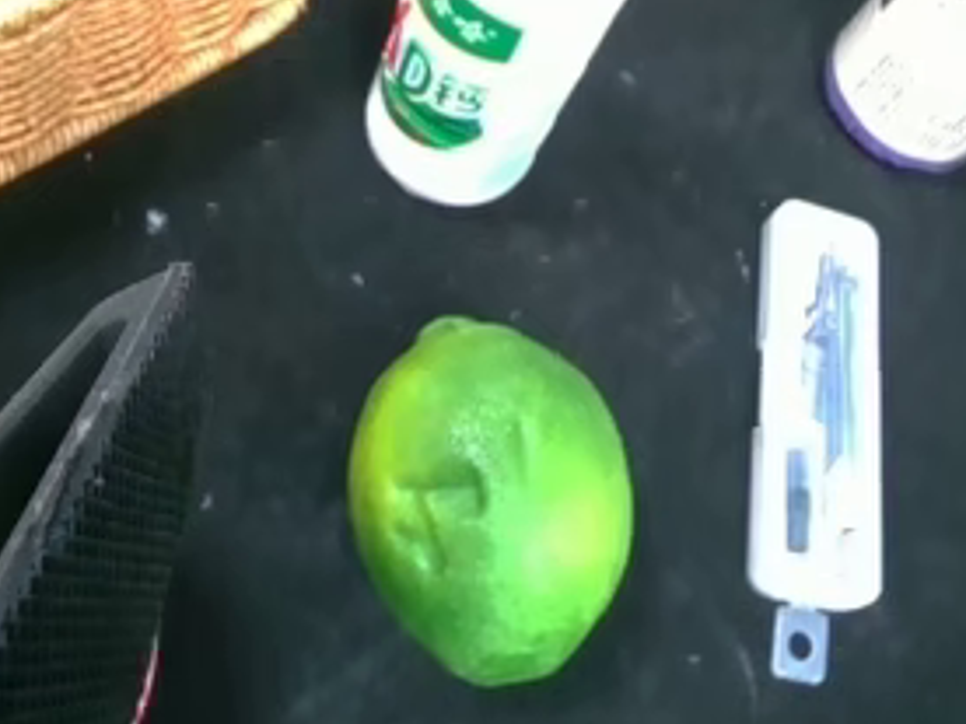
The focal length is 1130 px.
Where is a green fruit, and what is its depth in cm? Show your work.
Position in the image: (491, 491)
Edges: (373, 391), (607, 606)
Size in pixels = √((607 − 373)² + (606 − 391)²) = 318 px
Physical size ≈ 7.2 cm
Depth = focal length × physical size / size in pixels = 1130 × 7.2 / 318 = 25.6 cm
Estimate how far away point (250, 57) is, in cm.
33.5
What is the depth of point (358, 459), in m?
0.26
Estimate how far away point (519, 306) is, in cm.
33.0
